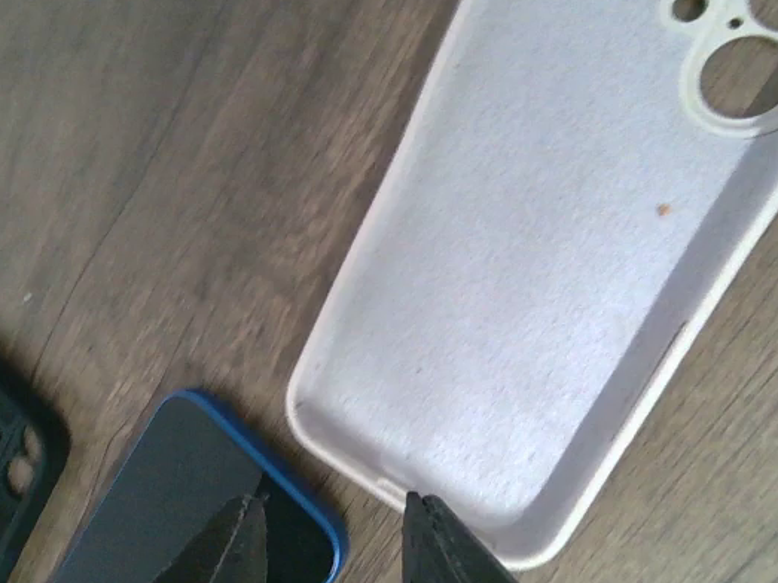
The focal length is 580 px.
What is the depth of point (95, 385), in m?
0.20
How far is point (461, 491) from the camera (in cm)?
14.3
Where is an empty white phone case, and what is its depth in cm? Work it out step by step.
Pixel: (567, 265)
Edges: (392, 158), (716, 304)
Apparent size = sqrt((716 - 392)^2 + (304 - 158)^2) = 355 px
True size ≈ 7.7 cm
Depth = focal length * true size / apparent size = 580 * 7.7 / 355 = 12.6 cm
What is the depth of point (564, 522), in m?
0.13
